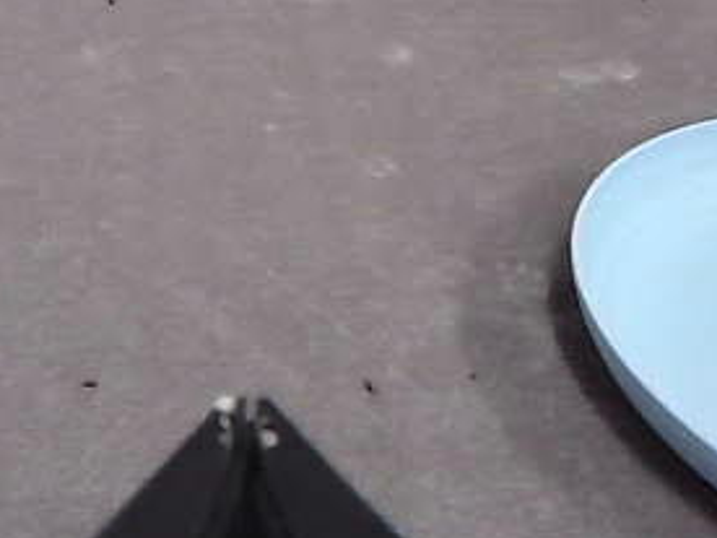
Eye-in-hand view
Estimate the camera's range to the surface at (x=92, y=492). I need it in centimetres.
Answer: approx. 27.6 cm
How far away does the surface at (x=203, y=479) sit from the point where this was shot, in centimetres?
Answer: approx. 10.9 cm
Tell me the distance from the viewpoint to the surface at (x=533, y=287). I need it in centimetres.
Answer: approx. 35.6 cm
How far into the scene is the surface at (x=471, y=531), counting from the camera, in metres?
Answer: approx. 0.278 m
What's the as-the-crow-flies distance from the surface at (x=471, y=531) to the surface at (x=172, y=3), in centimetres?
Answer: approx. 30.3 cm
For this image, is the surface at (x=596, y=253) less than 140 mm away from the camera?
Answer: nope
